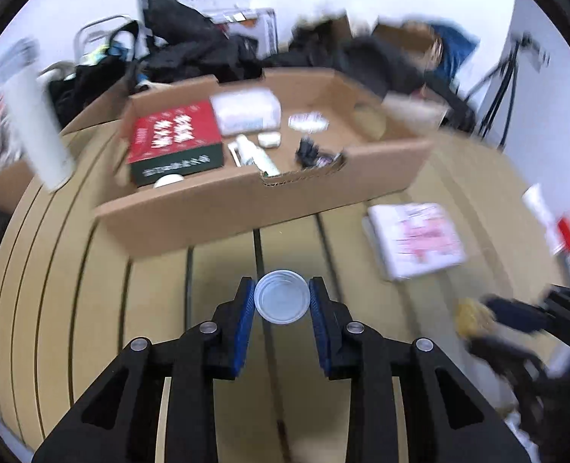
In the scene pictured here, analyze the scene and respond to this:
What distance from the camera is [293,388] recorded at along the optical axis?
0.132m

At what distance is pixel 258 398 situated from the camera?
4.97 inches

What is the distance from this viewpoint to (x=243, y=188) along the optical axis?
0.151m

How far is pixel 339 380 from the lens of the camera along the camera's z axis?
13.6 centimetres

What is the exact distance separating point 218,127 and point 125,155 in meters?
0.143

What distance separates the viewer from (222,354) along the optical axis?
67 mm

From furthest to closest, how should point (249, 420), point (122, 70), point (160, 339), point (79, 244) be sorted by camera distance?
point (122, 70), point (79, 244), point (160, 339), point (249, 420)

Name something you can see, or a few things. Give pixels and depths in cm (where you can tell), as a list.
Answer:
- small round clear lid (281, 302)
- white bottle (36, 131)
- open cardboard box (267, 203): 17.3 cm

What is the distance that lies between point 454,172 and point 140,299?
45.1 centimetres

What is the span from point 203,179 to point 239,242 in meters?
0.071

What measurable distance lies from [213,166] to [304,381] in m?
0.214

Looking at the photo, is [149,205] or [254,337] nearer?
[149,205]

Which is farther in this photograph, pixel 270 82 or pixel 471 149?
pixel 471 149

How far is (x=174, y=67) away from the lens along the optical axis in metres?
0.355

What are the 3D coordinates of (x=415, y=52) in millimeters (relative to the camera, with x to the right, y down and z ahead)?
(357, -477, 412)

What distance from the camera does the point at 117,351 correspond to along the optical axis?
126 mm

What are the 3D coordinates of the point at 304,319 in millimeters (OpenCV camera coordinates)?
(14, 64, 161)

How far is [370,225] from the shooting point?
215 mm
